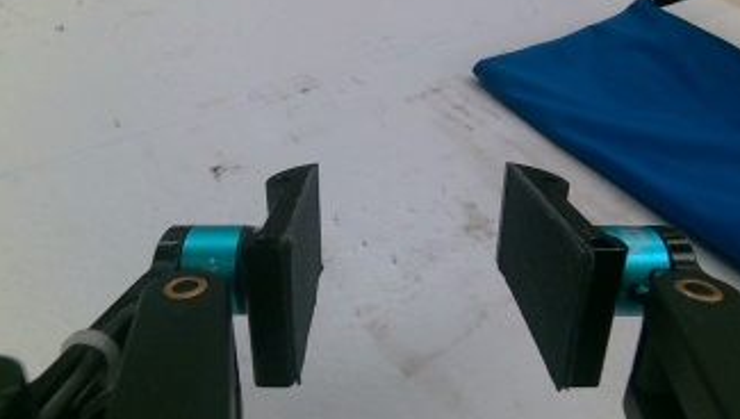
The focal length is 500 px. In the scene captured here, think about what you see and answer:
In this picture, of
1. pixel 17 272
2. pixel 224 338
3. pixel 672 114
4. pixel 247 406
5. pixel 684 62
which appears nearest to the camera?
pixel 224 338

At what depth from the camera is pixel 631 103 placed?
298 millimetres

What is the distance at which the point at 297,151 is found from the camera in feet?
0.770

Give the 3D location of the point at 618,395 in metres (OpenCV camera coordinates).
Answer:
(0.085, 0.064, 0.170)

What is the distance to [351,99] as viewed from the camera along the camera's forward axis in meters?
0.269

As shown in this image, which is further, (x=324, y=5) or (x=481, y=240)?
(x=324, y=5)

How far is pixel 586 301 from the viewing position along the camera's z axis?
79 mm

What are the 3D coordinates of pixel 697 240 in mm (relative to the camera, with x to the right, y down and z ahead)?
(152, 14, 228)

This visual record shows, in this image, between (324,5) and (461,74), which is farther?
(324,5)

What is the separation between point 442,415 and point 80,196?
163 millimetres

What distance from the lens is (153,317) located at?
66mm

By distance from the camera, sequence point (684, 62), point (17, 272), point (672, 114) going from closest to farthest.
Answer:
point (17, 272), point (672, 114), point (684, 62)

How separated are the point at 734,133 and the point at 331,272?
260mm

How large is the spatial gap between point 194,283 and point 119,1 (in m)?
0.311

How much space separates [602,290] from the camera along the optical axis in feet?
0.256

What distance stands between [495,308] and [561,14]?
0.958 ft

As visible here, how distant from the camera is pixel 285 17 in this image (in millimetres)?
324

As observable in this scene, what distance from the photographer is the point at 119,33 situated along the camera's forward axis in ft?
0.939

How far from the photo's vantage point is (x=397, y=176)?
231 mm

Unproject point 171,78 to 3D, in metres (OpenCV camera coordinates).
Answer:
(-0.106, -0.070, 0.262)

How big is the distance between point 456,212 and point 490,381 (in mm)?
77

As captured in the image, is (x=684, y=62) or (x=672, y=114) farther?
(x=684, y=62)

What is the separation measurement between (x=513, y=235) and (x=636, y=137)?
8.13 inches
